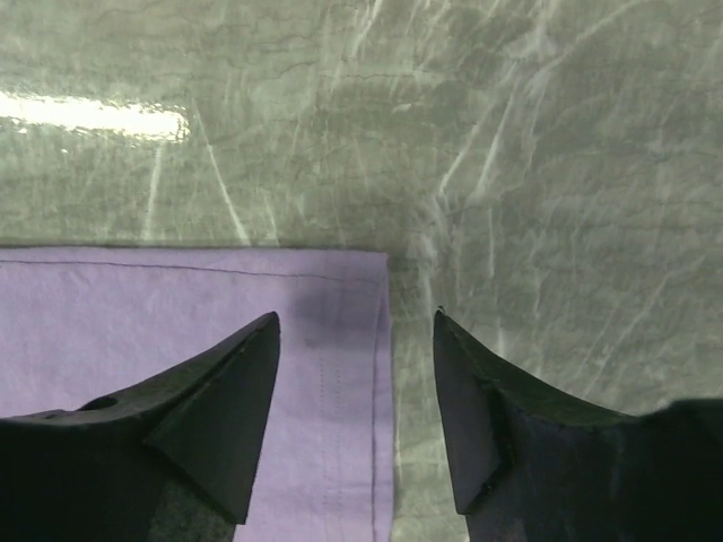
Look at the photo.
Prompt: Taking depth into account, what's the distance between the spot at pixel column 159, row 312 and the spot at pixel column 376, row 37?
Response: Best guess: 12.0 cm.

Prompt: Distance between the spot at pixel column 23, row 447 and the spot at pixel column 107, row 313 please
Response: Looks like 12.7 cm.

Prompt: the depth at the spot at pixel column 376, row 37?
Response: That's 13.8 cm.

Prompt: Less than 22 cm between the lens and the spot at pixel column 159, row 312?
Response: Yes.

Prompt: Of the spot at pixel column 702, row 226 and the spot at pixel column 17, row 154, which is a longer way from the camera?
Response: The spot at pixel column 702, row 226 sits farther back.

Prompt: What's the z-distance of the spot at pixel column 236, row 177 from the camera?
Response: That's 14.8 cm.

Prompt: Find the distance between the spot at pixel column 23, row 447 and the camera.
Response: I'd say 4.5 cm.

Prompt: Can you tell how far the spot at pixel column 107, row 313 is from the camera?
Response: Around 15.8 cm.

